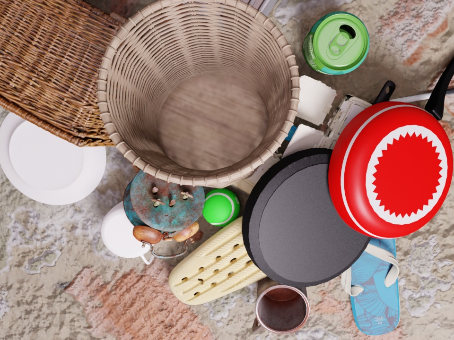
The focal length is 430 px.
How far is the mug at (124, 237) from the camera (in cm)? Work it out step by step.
Opposite edges: (112, 207), (148, 265)
Actual size: about 11.7 cm
Size in pixels = sqrt((148 - 112)^2 + (265 - 207)^2) = 68 px
Distance from the camera = focal length * actual size / size in pixels = 430 * 11.7 / 68 = 74.0 cm
